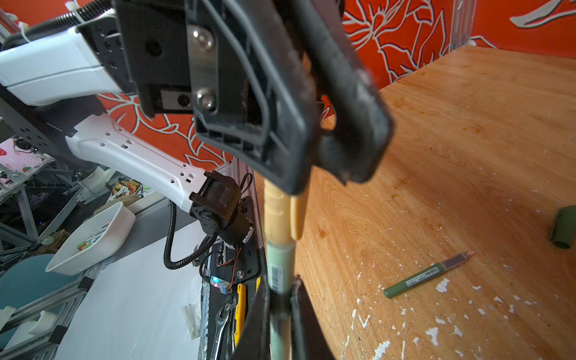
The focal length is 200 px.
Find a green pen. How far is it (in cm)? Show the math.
Position in the image: (442, 266)
Opposite edges: (385, 295), (473, 251)
Size in pixels = sqrt((473 - 385)**2 + (295 - 251)**2) = 98 px
Real size ~ 12.8 cm
Distance from the camera = focal length * real size / size in pixels = 200 * 12.8 / 98 = 26.1 cm
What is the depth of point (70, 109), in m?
0.278
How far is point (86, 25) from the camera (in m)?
0.202
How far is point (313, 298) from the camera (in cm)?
30.5
